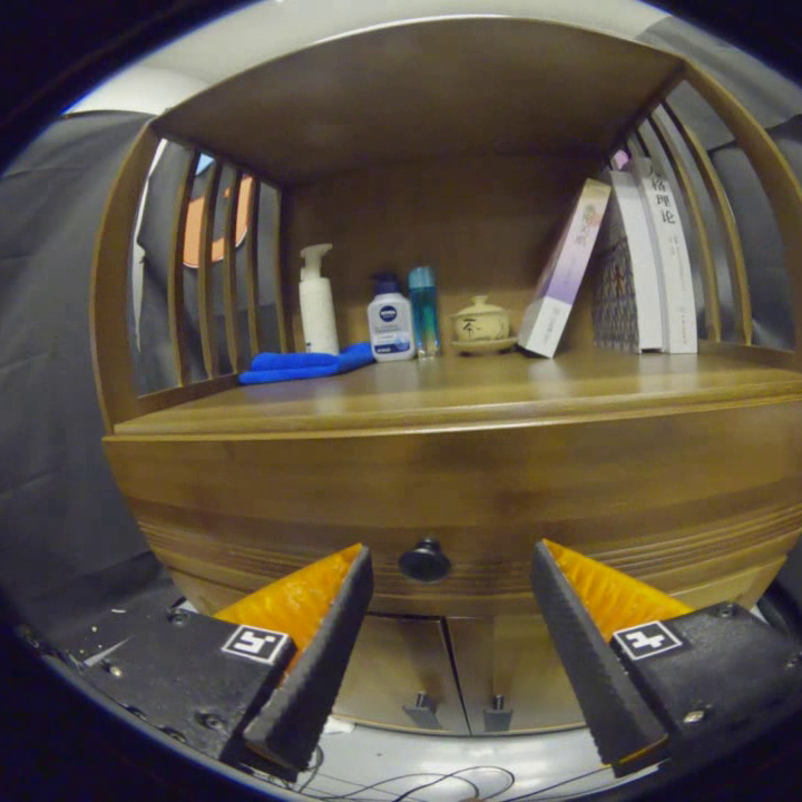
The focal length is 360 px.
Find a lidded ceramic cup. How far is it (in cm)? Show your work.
Pixel: (481, 323)
Endpoints: (451, 329), (510, 320)
Apparent span = √((510 − 451)² + (329 − 320)²) = 60 px
Actual span ≈ 7.3 cm
Distance = focal length × actual span ÷ apparent span = 360 × 7.3 ÷ 60 = 43.8 cm
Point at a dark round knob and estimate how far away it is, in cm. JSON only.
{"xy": [424, 559], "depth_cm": 15.1}
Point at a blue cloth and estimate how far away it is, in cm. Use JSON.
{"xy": [306, 364], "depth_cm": 37.7}
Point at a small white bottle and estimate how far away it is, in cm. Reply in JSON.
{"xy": [391, 320], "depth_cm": 46.2}
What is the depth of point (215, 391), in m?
0.337
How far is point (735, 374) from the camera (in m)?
0.178
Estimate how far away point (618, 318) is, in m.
0.369
